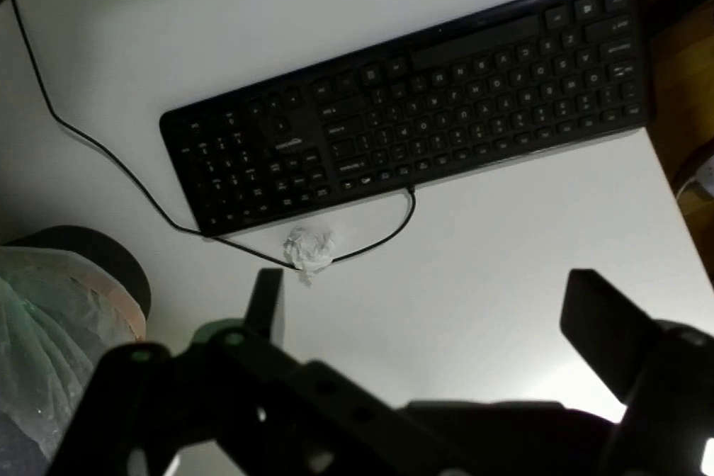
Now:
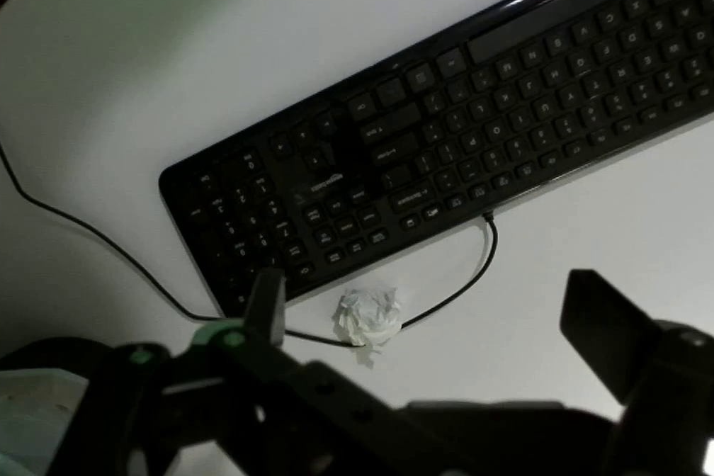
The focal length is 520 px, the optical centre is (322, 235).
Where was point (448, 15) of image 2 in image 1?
[401, 27]
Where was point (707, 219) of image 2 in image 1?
[581, 218]
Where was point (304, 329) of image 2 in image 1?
[261, 250]
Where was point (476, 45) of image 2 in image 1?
[417, 56]
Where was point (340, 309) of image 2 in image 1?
[287, 241]
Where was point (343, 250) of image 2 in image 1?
[295, 197]
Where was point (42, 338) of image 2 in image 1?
[60, 225]
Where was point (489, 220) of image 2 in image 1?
[411, 192]
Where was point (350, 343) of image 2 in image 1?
[293, 266]
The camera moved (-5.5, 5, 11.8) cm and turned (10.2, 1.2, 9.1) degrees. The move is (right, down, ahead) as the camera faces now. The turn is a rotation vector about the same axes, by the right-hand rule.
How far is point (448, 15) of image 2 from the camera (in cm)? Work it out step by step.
In image 1: (401, 27)
Lens distortion: small
With the camera's turn undone = (401, 27) rotated by (-10.2, -1.2, -9.1) degrees = (361, 120)
Shift in y = 120 - 15 = 105 px
Pixels from centre = 120 - 235 = -115 px
Depth = (focal length * move down - pixels from centre * move ahead) / shift = (520 * 5 - (-115) * 11.8) / 105 = (2600 - (-1357)) / 105 = 3957 / 105 = 37.7 cm
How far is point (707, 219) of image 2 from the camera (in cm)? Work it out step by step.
In image 1: (581, 218)
Lens distortion: small
With the camera's turn undone = (581, 218) rotated by (-10.2, -1.2, -9.1) degrees = (570, 271)
Shift in x = 570 - 707 = -137 px
Pixels from centre = 570 - 322 = 248 px
Depth = (focal length * move right - pixels from centre * move ahead) / shift = (520 * (-5.5) - 248 * 11.8) / (-137) = (-2860 - 2926.4) / (-137) = -5786.4 / (-137) = 42.2 cm
